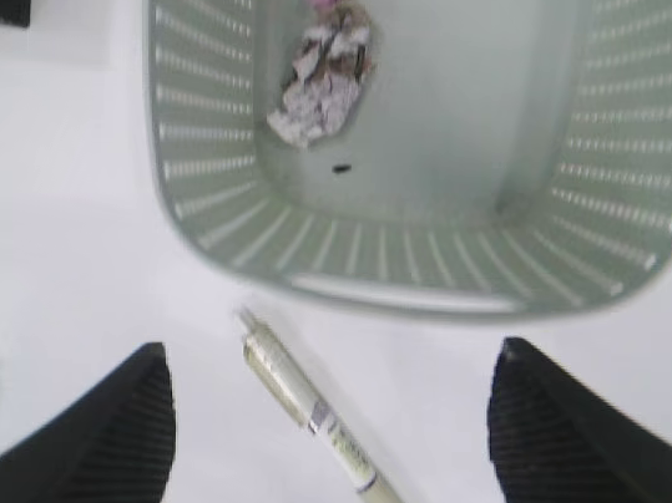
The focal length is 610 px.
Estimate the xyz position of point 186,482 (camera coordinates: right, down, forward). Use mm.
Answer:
(-67, 103, 279)

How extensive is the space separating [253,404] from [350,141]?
122 mm

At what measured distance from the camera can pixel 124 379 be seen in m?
0.101

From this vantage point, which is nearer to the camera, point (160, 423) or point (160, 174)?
point (160, 423)

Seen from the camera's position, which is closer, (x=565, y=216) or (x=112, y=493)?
(x=112, y=493)

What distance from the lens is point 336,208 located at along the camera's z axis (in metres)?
0.259

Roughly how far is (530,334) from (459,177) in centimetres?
7.3

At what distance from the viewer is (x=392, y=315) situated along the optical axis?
26.4 cm

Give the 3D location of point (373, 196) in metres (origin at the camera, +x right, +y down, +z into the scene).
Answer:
(0.016, -0.023, 0.257)

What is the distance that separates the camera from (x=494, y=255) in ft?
0.734

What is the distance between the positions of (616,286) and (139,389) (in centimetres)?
13.3

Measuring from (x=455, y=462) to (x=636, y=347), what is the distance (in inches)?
3.56

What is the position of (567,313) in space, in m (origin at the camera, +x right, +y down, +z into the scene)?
(0.064, 0.017, 0.170)

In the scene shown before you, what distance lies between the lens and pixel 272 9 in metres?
0.247

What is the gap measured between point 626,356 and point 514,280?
0.310ft

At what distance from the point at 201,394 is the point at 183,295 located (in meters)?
0.044

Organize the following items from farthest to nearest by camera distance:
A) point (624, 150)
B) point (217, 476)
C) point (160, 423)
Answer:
1. point (217, 476)
2. point (624, 150)
3. point (160, 423)

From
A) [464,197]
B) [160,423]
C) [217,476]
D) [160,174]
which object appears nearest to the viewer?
[160,423]

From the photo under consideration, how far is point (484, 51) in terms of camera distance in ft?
0.806

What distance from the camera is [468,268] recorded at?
21.4 centimetres

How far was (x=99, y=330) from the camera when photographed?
0.888 feet

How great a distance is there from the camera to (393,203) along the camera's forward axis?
0.257 m

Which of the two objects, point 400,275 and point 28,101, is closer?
point 400,275
